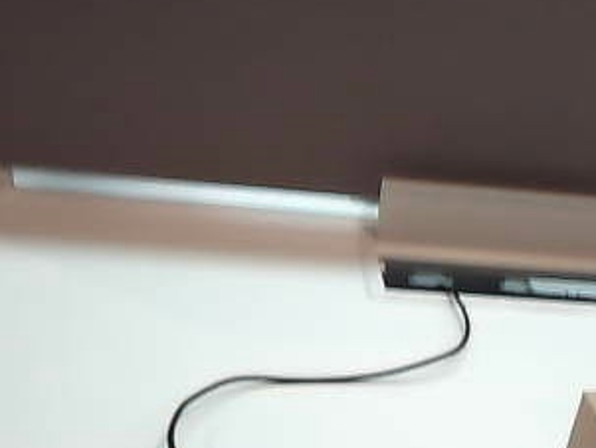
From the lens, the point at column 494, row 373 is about 23.0 in away.
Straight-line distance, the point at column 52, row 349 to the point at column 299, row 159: 11.4 in.
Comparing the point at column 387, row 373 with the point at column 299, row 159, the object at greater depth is the point at column 299, row 159.
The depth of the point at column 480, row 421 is 20.9 in.
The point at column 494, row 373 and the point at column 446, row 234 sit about 8.0 in from each other.
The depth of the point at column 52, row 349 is 22.5 in.
